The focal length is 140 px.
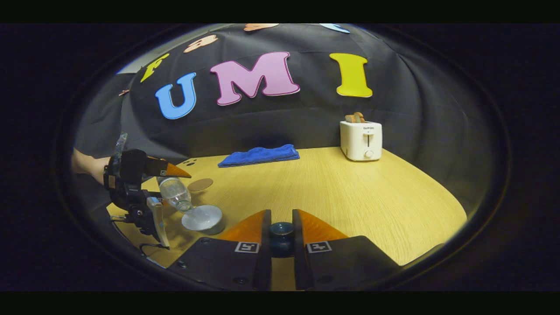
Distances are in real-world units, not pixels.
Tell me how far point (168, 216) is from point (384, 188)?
578 millimetres

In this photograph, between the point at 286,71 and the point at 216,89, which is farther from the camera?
the point at 216,89

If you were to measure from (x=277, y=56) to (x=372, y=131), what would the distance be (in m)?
0.515

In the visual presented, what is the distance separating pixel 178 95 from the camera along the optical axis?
0.531 metres

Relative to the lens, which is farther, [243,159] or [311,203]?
[243,159]

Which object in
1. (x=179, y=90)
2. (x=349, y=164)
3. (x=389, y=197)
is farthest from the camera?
(x=179, y=90)

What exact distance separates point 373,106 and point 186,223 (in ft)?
2.580

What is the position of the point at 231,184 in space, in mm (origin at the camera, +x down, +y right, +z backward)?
(87, -160, -427)

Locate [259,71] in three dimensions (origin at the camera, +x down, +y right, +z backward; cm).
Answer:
(-43.9, -9.1, -48.7)

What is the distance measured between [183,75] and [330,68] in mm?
744

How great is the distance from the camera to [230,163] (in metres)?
0.584

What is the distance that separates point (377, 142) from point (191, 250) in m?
0.536

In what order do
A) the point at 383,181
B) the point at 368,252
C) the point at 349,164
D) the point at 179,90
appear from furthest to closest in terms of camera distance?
the point at 179,90 → the point at 349,164 → the point at 383,181 → the point at 368,252

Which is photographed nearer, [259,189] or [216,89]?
[259,189]

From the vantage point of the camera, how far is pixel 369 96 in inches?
18.65

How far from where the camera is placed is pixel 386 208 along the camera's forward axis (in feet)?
0.699

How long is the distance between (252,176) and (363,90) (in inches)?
24.59

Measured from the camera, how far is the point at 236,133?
65.0 cm

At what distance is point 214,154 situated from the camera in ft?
2.429

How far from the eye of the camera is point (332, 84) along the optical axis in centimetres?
48.4

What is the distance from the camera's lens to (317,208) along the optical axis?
0.269 m

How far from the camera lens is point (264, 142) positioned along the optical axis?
0.668 m

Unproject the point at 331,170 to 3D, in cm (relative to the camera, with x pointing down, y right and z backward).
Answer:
(3.4, 16.5, -43.3)
